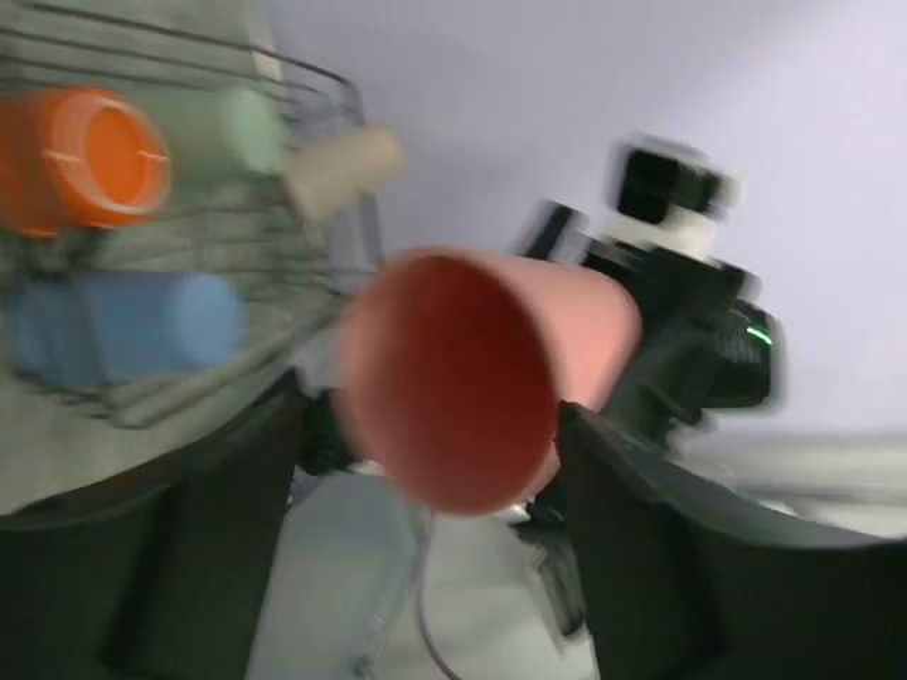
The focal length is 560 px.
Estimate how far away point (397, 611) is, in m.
0.990
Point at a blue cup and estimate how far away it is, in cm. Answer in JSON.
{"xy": [95, 329], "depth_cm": 35.5}
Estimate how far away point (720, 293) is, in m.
0.272
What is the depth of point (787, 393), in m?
0.799
